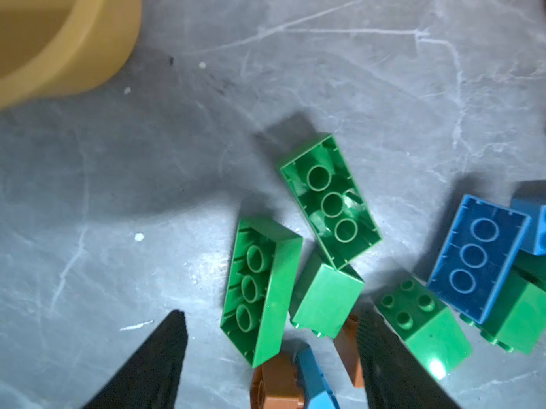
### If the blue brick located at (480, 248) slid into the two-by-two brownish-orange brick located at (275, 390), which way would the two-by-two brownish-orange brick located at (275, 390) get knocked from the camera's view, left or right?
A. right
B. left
B

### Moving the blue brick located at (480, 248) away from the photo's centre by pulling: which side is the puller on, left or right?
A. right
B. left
A

